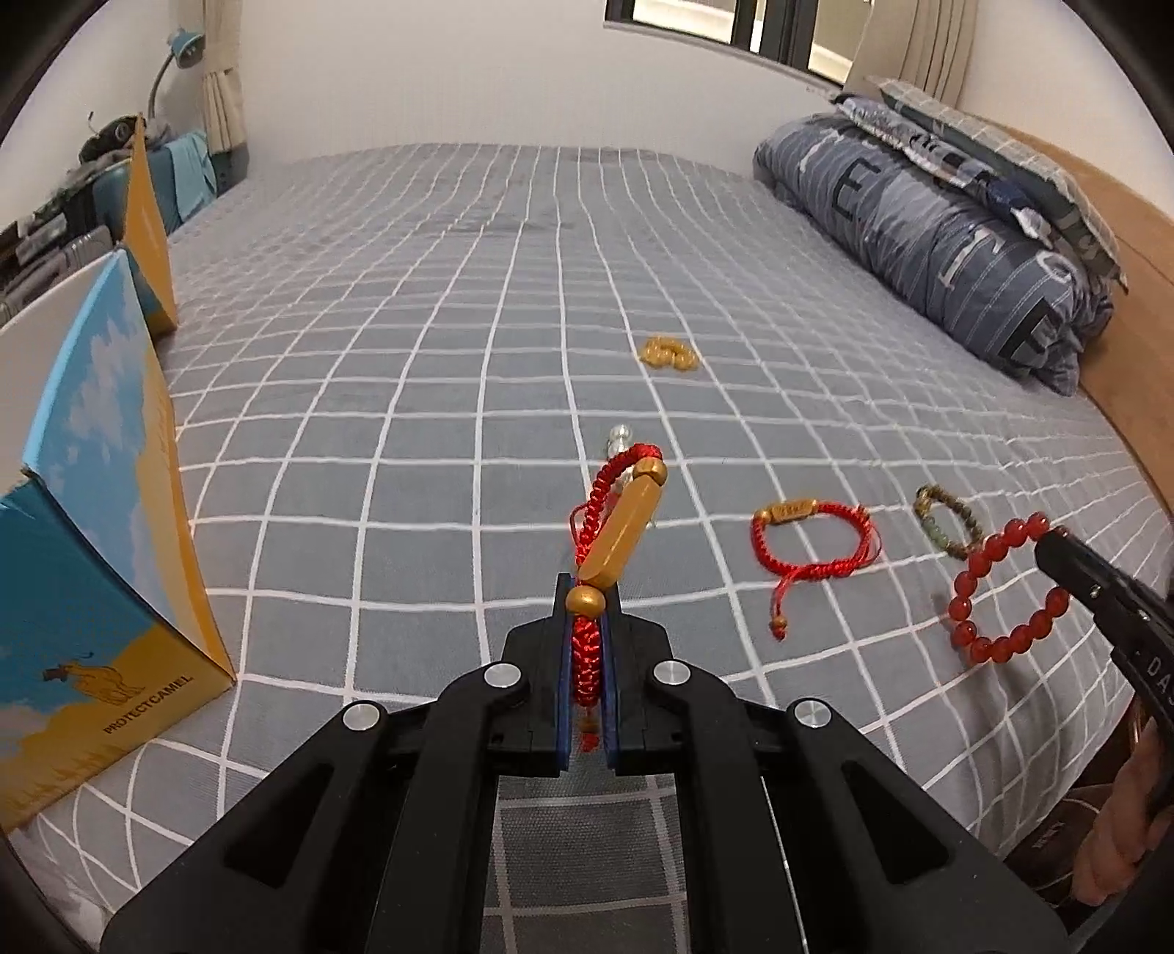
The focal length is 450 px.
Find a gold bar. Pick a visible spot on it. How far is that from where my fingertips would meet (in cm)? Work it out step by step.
Where the fingertips would meet: pixel (584, 600), depth ≈ 13.1 cm
Gold bar: pixel (613, 548), depth ≈ 9.8 cm
Ahead = object depth - fingertip depth = 9.8 - 13.1 = -3.3 cm
Right of the fingertips ≈ 0.6 cm
Down from the fingertips ≈ -2.0 cm
Total distance = √(ahead² + right² + down²) = √((-3.3)² + 0.6² + (-2.0)²) = 3.9 cm
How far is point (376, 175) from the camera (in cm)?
70.9
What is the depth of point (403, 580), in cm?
16.1
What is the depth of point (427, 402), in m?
0.235
